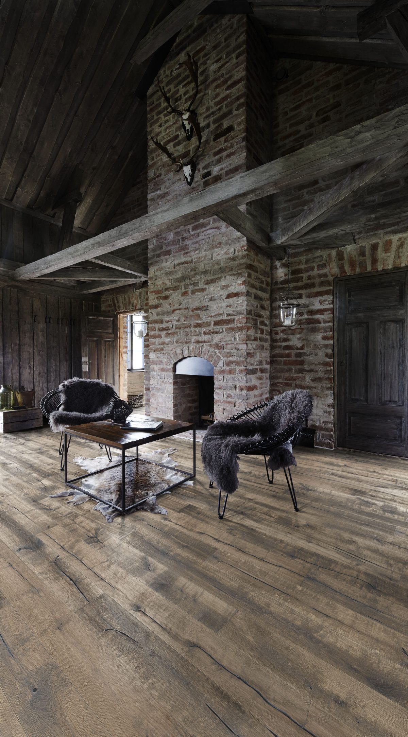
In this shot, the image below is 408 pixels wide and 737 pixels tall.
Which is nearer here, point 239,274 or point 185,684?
point 185,684

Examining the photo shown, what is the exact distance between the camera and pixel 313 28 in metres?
3.33

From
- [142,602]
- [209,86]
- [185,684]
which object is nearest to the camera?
[185,684]

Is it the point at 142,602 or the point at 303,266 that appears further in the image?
the point at 303,266

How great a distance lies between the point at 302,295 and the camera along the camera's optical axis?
13.0 ft

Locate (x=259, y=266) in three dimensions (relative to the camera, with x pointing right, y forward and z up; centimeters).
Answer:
(66, 388, 121)

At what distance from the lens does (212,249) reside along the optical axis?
390 centimetres

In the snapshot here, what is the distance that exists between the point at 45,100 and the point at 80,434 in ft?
15.2

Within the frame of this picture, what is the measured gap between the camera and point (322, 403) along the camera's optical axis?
3.85 m

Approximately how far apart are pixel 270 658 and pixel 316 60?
544cm

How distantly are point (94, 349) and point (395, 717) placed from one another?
234 inches

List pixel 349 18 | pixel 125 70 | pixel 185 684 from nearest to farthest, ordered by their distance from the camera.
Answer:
pixel 185 684 → pixel 349 18 → pixel 125 70

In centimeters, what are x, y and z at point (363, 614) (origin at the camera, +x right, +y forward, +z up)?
(68, 141, -106)

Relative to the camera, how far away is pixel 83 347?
599 centimetres

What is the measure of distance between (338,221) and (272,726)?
11.8 feet

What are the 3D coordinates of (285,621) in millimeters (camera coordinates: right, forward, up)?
(341, 1373, -1056)

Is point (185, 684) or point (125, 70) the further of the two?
point (125, 70)

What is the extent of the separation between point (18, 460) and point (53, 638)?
8.41 ft

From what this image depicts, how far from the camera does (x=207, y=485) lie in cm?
278

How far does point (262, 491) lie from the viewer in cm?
268

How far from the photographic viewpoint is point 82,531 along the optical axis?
2053mm

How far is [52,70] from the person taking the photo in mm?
4172

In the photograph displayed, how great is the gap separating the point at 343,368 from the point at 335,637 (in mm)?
2907
